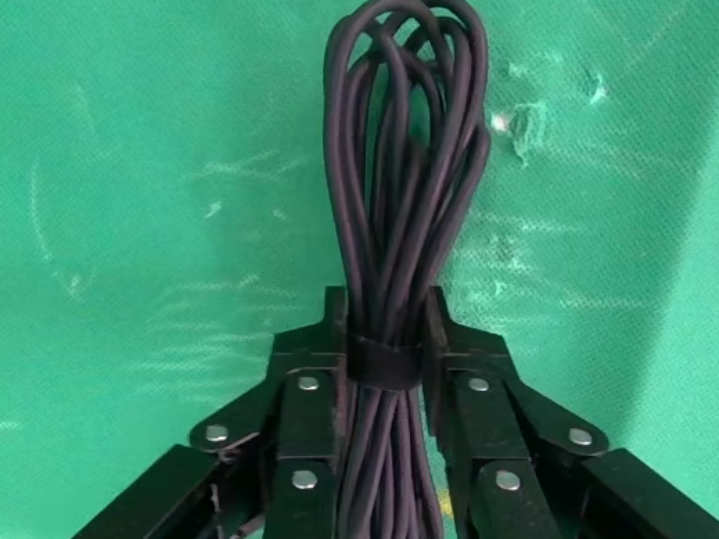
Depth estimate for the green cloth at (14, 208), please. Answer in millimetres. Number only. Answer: 169
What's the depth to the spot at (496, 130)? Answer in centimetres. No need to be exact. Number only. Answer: 17
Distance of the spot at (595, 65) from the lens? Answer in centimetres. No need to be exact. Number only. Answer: 16
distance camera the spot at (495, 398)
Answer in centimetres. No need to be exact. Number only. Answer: 11
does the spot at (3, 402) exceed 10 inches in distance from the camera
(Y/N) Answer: N
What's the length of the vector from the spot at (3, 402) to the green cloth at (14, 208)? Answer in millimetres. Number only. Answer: 59
